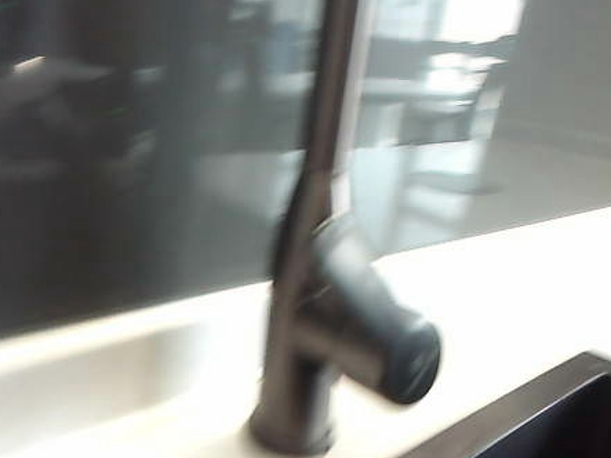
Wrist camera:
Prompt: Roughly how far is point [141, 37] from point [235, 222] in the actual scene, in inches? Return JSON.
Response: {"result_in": 4.6}

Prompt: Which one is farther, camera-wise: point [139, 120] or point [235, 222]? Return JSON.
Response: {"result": "point [235, 222]"}

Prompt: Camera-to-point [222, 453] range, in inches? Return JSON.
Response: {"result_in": 12.3}

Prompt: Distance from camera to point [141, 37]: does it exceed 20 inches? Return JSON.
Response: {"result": false}

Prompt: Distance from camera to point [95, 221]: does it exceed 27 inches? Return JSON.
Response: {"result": false}

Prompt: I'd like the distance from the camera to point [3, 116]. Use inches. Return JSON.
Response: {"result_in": 10.6}

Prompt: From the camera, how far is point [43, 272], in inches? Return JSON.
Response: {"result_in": 11.7}

